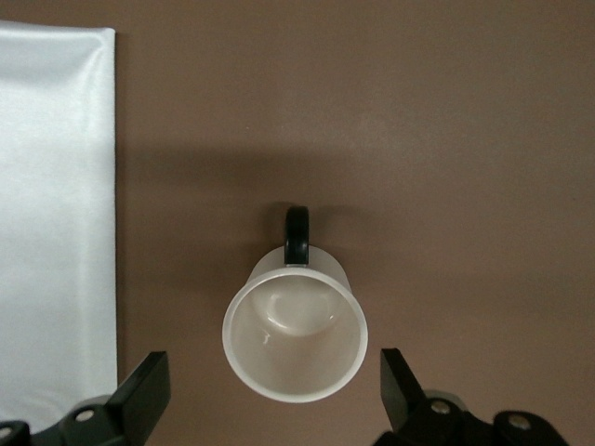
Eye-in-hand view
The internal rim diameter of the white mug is 9.0 centimeters.
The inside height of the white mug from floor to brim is 8.1 centimeters.
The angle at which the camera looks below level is 79°.
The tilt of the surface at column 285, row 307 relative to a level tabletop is 4°.
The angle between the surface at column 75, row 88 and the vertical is 90°.
